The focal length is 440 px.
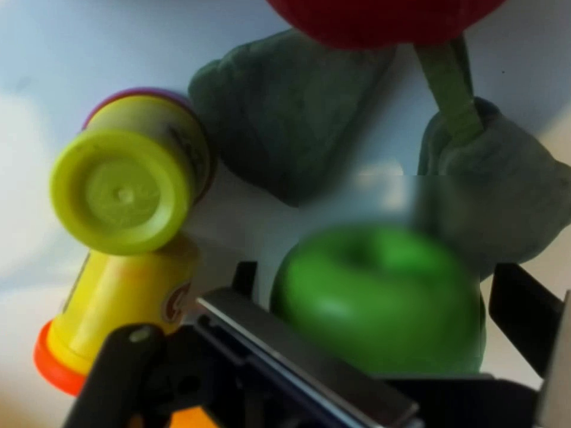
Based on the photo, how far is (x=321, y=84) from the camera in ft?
0.542

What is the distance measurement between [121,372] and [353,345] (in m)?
0.064

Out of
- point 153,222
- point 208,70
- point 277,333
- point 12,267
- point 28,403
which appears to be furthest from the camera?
point 28,403

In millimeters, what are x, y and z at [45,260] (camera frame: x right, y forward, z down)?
(-101, 186, 19)

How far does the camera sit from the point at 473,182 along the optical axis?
0.146m

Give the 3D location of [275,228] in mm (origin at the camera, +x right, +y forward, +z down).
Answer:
(-5, 193, 6)

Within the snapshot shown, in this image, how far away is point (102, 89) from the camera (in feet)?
0.542

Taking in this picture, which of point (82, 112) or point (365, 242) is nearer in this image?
point (365, 242)

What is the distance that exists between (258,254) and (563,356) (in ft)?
0.419

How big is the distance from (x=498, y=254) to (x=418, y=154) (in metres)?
0.055

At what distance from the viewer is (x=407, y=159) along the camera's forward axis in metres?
0.189

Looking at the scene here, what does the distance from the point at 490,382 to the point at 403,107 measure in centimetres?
12.0

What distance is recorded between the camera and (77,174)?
12.3 centimetres

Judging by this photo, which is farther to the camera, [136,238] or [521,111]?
[521,111]

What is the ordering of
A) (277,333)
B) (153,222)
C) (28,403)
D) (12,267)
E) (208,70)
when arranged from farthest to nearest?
(28,403), (12,267), (208,70), (153,222), (277,333)

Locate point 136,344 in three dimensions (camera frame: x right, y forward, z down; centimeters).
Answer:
(-3.3, 9.9, 2.9)

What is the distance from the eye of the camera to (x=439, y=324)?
0.128 metres

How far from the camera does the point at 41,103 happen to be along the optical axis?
16.5 cm

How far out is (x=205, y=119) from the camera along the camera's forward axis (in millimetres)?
164

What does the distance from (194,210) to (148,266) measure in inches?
1.58

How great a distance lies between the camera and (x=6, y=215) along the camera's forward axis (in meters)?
0.178

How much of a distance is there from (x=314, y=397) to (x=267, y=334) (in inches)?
0.88

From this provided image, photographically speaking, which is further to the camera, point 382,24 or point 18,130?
point 18,130
